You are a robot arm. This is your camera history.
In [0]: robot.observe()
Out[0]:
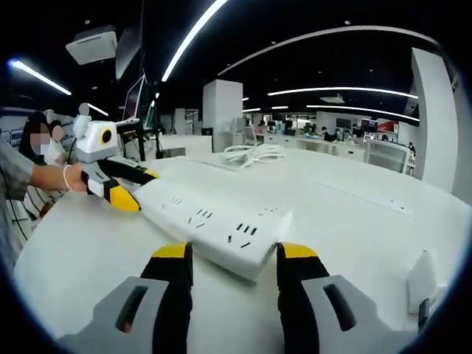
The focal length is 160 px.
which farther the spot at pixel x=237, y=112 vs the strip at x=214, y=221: spot at pixel x=237, y=112
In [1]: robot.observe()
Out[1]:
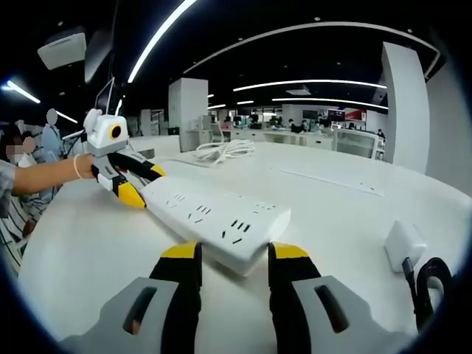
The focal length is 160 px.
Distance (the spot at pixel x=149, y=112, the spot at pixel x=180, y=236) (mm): 5948
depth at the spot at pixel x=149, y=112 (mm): 4706
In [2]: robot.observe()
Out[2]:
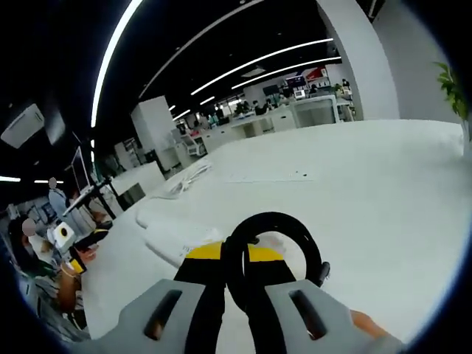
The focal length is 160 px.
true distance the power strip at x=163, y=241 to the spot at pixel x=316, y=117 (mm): 1491
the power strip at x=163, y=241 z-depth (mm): 284
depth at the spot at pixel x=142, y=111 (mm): 3765
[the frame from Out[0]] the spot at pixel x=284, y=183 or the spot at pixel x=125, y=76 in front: spot at pixel x=284, y=183
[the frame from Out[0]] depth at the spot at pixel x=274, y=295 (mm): 92
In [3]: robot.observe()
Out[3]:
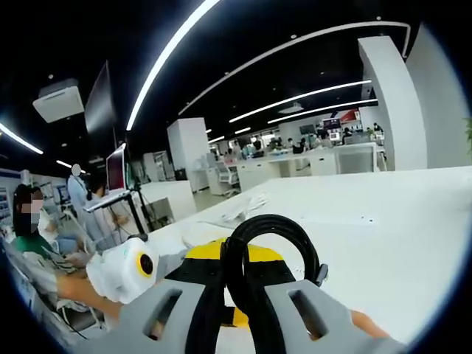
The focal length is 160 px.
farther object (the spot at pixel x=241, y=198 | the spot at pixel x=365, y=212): spot at pixel x=241, y=198
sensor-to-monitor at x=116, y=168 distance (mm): 721
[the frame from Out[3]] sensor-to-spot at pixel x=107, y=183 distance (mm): 821
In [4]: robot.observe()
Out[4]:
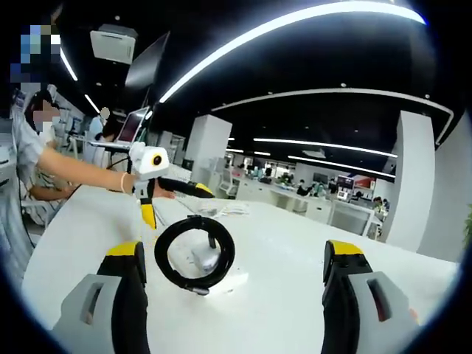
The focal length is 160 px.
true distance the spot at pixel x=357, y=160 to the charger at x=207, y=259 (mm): 5865
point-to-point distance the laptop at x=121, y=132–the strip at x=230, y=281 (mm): 1146
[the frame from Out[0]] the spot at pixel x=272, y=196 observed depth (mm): 267
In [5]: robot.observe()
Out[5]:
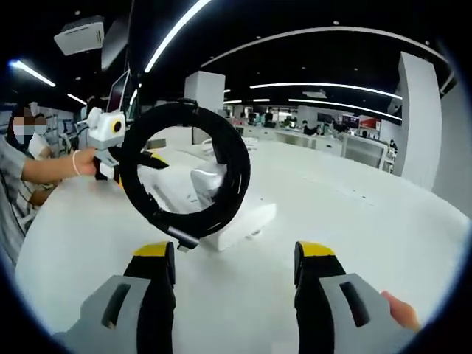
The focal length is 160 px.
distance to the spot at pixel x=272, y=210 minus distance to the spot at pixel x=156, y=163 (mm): -120
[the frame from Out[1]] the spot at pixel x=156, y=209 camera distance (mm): 182
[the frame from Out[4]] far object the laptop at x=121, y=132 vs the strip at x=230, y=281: laptop
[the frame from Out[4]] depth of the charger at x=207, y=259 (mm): 180
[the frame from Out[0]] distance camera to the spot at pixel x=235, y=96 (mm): 4381
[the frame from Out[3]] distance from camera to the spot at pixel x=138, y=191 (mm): 1492
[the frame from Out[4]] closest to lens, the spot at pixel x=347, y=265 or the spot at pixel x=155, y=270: spot at pixel x=347, y=265
